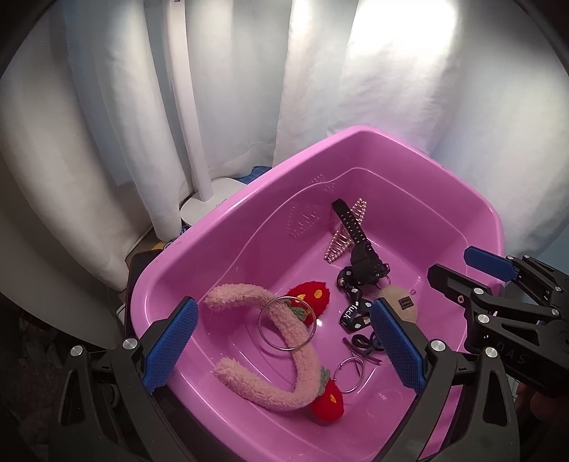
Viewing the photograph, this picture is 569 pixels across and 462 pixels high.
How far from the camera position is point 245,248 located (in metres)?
0.209

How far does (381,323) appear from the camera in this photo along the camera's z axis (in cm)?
9.5

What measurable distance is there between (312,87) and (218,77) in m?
0.147

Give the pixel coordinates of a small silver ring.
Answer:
[350,370]

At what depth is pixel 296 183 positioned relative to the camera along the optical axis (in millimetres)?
221

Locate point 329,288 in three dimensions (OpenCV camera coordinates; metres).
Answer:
(0.068, 0.076, 0.323)

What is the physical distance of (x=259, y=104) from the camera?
36.1cm

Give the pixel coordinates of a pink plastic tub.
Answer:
(473,199)

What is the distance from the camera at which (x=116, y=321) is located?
38.9cm

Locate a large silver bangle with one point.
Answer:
(287, 324)

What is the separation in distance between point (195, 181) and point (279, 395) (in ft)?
1.179

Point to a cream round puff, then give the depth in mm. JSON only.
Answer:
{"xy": [398, 302], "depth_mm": 266}

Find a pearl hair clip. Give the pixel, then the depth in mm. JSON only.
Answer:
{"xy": [341, 238], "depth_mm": 349}

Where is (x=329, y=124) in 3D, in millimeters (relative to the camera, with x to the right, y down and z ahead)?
(67, -172, 296)

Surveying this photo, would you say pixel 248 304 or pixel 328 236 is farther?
pixel 328 236

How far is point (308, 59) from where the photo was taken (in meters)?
0.238

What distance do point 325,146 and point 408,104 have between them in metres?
0.130

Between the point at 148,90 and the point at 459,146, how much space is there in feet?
1.421

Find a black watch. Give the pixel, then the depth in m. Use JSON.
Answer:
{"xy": [359, 249], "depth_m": 0.298}

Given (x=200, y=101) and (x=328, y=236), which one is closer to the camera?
(x=200, y=101)

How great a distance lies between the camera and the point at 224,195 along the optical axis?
0.413m

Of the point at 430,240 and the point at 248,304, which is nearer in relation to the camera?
the point at 248,304

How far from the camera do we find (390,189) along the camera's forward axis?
0.298 metres
